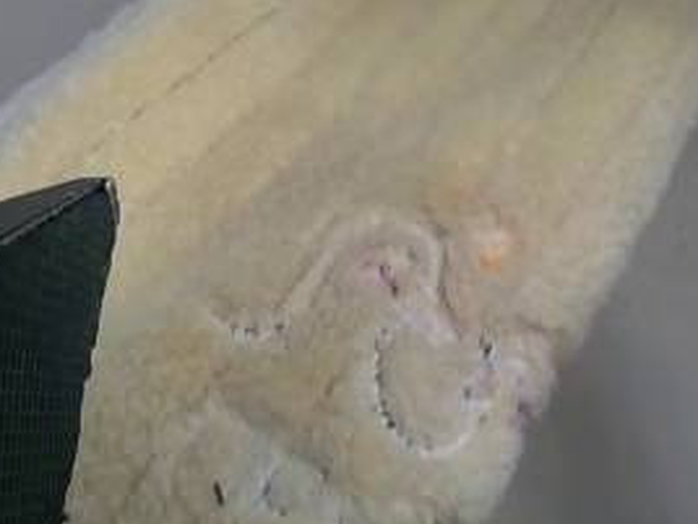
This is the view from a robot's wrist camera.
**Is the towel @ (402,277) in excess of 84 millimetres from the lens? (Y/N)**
Y.

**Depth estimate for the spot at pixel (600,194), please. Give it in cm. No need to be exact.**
15

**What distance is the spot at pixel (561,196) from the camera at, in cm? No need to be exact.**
15

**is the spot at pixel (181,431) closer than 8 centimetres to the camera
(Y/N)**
N.

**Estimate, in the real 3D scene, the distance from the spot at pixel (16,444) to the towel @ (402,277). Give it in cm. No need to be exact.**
7

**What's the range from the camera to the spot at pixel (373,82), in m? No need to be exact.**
0.17

